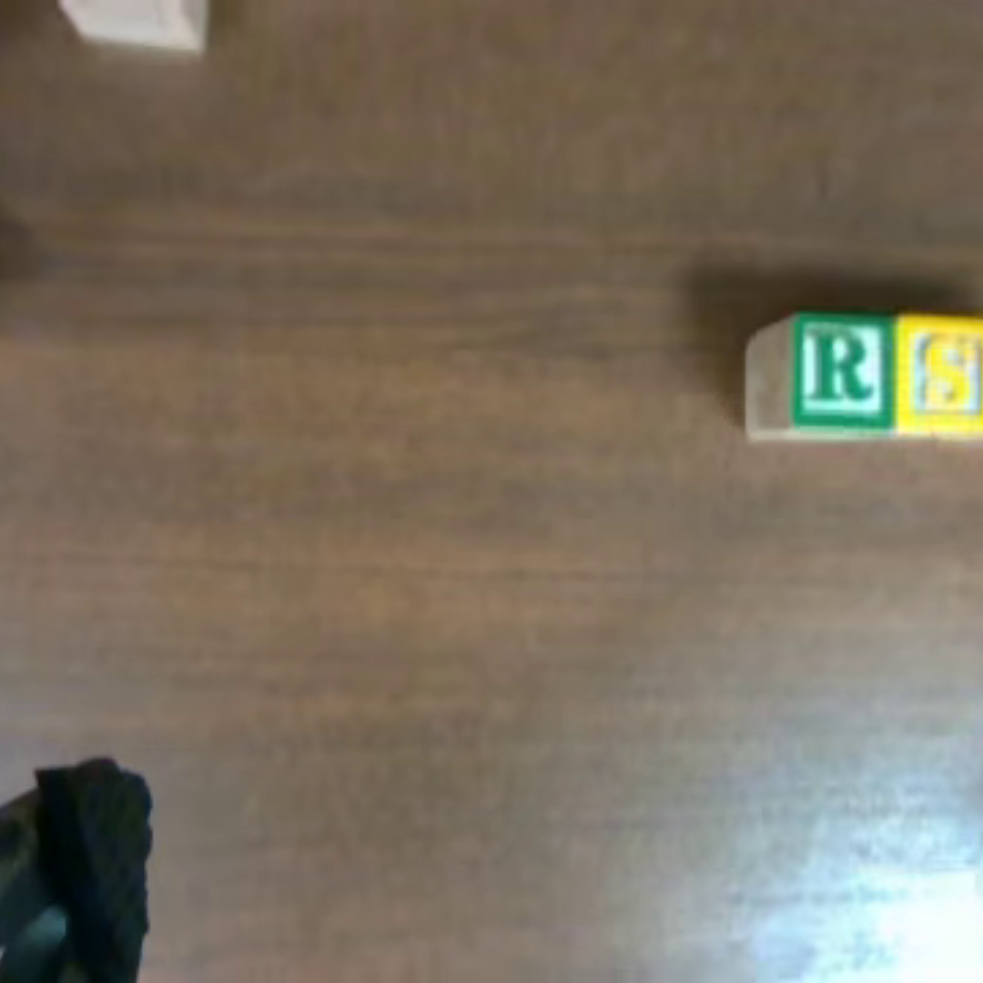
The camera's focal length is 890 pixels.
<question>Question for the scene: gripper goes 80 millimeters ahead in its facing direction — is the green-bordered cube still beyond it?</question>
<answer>yes</answer>
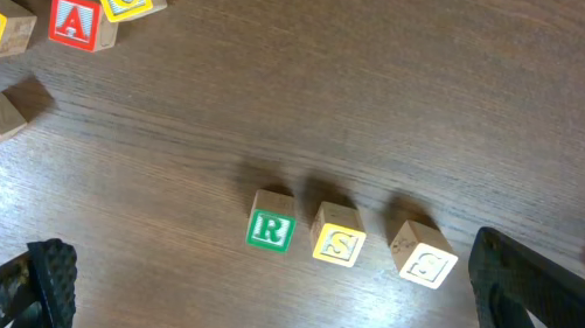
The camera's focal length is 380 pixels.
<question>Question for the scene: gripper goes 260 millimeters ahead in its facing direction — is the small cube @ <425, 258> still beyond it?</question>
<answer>no</answer>
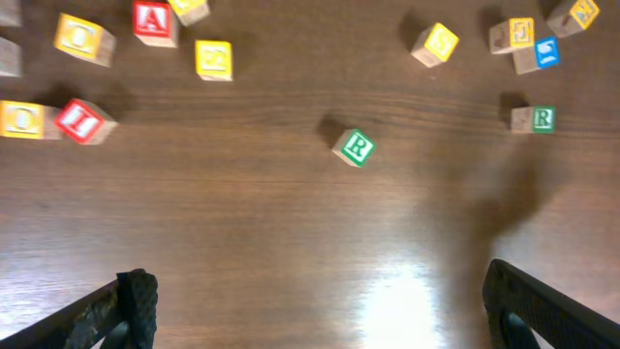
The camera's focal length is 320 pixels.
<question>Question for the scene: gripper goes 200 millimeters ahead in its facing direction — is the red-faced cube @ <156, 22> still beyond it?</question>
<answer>yes</answer>
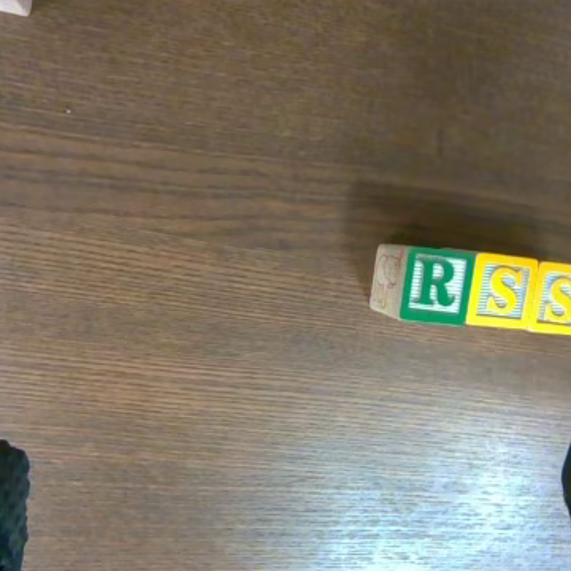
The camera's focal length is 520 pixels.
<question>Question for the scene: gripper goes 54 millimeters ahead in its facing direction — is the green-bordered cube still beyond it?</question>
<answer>yes</answer>
